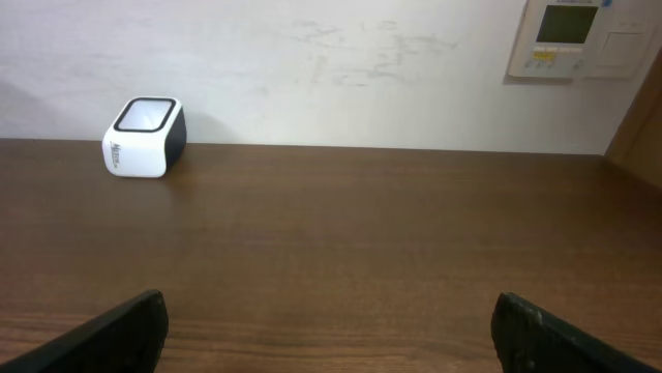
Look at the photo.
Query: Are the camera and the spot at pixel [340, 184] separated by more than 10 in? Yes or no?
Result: yes
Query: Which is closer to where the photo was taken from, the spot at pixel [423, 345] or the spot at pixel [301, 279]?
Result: the spot at pixel [423, 345]
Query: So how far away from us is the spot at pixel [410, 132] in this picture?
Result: 24.5 in
